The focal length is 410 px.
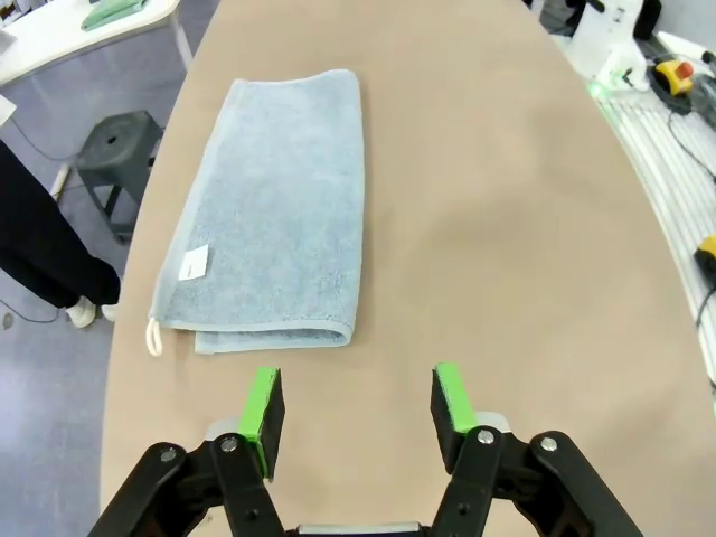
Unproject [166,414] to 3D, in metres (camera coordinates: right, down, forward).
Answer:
(-0.163, 0.118, 0.306)

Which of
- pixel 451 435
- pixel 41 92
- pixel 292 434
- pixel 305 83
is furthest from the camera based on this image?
pixel 41 92

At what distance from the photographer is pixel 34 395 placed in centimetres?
116.8

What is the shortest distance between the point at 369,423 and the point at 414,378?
0.051 meters

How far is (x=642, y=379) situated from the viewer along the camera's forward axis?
0.303m

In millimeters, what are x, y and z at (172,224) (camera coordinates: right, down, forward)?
(-195, -55, 398)

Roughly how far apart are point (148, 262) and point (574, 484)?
405 mm

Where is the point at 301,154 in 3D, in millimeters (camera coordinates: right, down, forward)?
(-61, -133, 429)

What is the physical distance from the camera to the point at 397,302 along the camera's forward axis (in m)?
0.348

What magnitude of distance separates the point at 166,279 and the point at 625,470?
46.1cm

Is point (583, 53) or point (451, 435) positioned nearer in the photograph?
point (451, 435)

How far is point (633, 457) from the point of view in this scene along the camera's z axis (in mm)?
272

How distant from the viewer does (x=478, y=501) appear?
7.7cm

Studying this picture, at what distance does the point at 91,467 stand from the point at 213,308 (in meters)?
1.225

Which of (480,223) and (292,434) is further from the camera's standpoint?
(480,223)

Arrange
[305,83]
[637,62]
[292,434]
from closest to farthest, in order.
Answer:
1. [292,434]
2. [305,83]
3. [637,62]

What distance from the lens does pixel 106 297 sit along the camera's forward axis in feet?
3.927

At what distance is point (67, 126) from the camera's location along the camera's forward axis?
1.841 metres

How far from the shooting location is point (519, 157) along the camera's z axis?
1.389 feet

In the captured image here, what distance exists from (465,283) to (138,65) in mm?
2614

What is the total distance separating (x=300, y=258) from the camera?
1.207ft

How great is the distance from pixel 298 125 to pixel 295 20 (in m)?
0.285

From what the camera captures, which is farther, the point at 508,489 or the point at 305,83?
the point at 305,83
